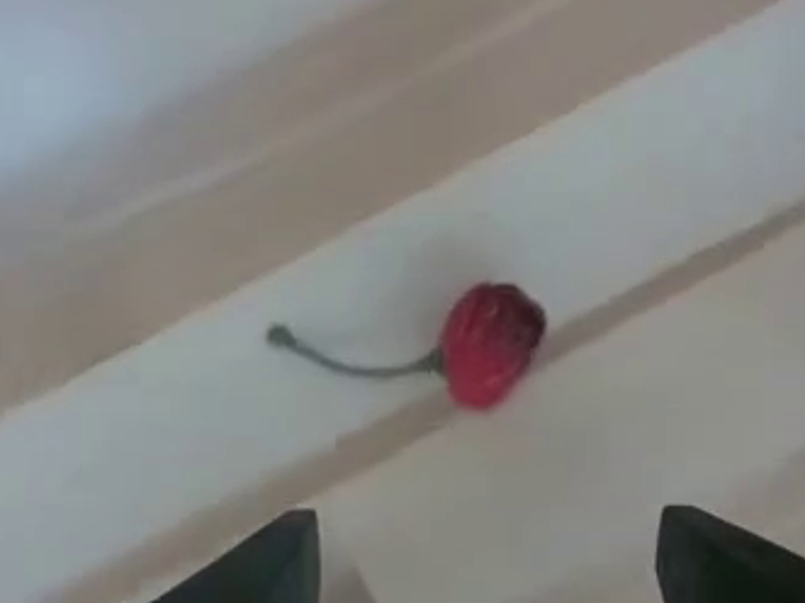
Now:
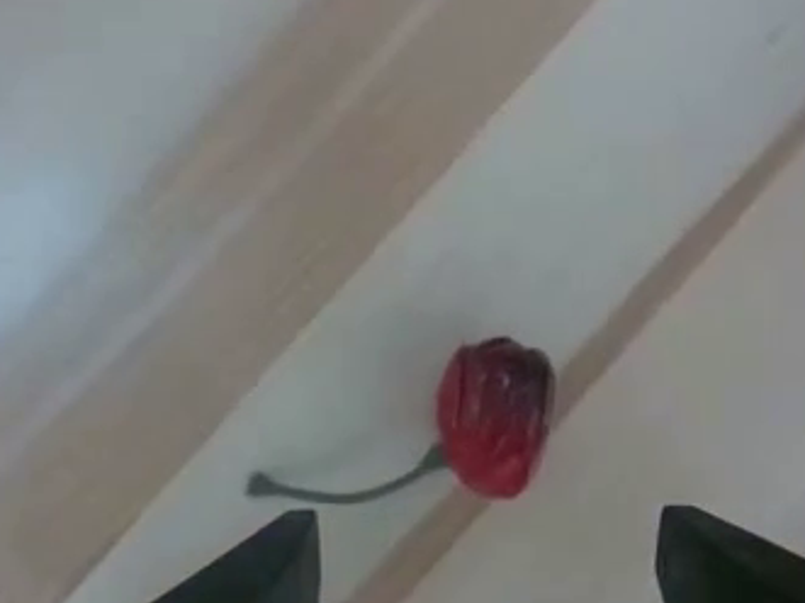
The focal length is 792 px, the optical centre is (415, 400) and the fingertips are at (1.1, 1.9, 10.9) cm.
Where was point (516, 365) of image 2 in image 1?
[522, 310]
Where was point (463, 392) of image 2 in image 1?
[471, 319]
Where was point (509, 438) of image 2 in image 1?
[498, 365]
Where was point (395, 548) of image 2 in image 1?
[371, 424]
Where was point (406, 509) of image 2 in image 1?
[392, 394]
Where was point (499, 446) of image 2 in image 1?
[489, 369]
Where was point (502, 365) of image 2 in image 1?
[511, 306]
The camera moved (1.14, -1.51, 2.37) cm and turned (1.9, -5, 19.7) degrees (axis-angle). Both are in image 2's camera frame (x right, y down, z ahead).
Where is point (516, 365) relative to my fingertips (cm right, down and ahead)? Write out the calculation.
In image 1: (522, 310)
Lens distortion: small
Corrected for the turn = (522, 310) rotated by (-1.9, 5, -19.7) degrees = (559, 292)
Parallax in y = 292 - 365 = -73 px
Pixels from centre = 292 - 400 = -108 px
Depth = (focal length * move down - pixels from centre * move ahead) / parallax = (792 * (-1.51) - (-108) * 2.37) / (-73) = (-1195.92 - (-255.96)) / (-73) = -939.96 / (-73) = 12.9 cm
Right of the camera = (x - centre x) * depth / focal length = (516 - 415) * 12.9 / 792 = 1.6 cm
Down from the camera = (y - centre y) * depth / focal length = (365 - 400) * 12.9 / 792 = -0.6 cm
From the fingertips = (right, down, depth) - fingertips = (1.6, -0.6, 12.9) - (1.1, 1.9, 10.9) = (0.5, -2.5, 2.0) cm
If I closed now, would that point be between the fingertips? no
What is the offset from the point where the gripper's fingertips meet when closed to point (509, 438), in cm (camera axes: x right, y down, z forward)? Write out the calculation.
In image 1: (498, 365)
Lens distortion: small
Corrected for the turn = (498, 365) rotated by (-1.9, 5, -19.7) degrees = (555, 352)
Parallax in y = 352 - 438 = -86 px
Pixels from centre = 352 - 400 = -48 px
Depth = (focal length * move down - pixels from centre * move ahead) / parallax = (792 * (-1.51) - (-48) * 2.37) / (-86) = (-1195.92 - (-113.76)) / (-86) = -1082.16 / (-86) = 12.6 cm
Right of the camera = (x - centre x) * depth / focal length = (509 - 415) * 12.6 / 792 = 1.5 cm
Down from the camera = (y - centre y) * depth / focal length = (438 - 400) * 12.6 / 792 = 0.6 cm
From the fingertips = (right, down, depth) - fingertips = (1.5, 0.6, 12.6) - (1.1, 1.9, 10.9) = (0.4, -1.3, 1.7) cm
If I closed now, would that point be between the fingertips? no
